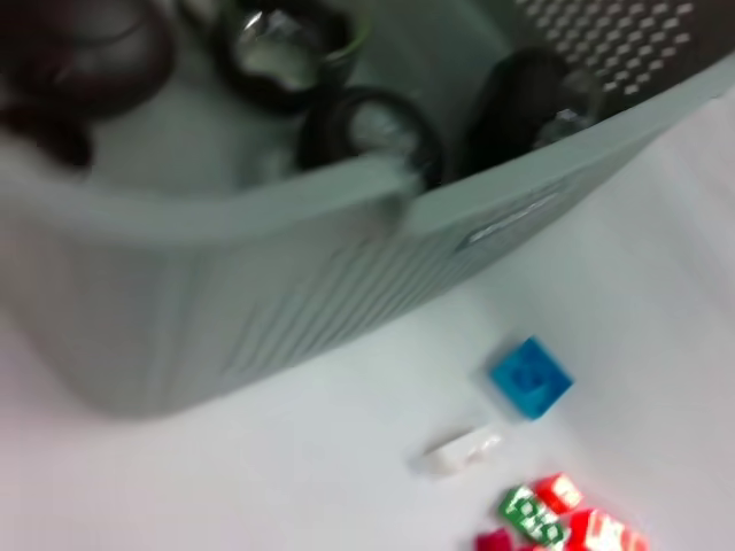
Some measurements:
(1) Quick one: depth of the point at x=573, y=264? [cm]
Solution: around 40.8 cm
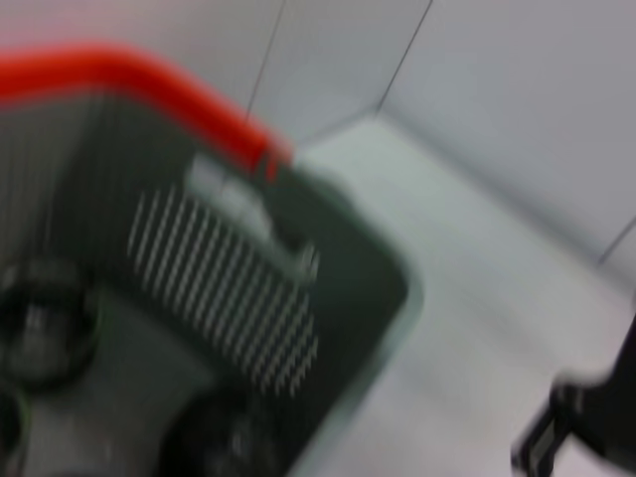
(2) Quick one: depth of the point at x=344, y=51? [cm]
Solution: around 69.9 cm
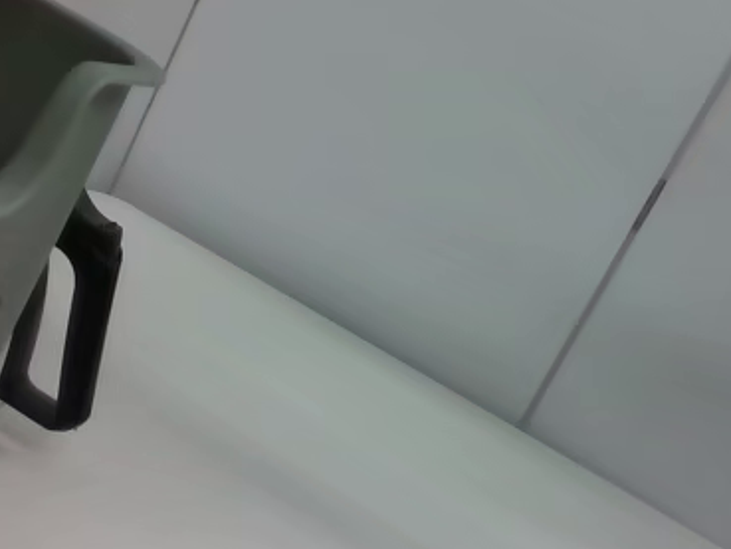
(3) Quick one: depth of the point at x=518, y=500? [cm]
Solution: around 77.1 cm
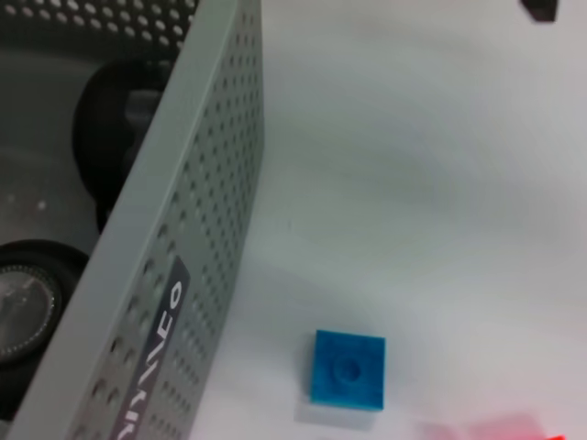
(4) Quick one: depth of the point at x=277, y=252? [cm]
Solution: around 28.7 cm
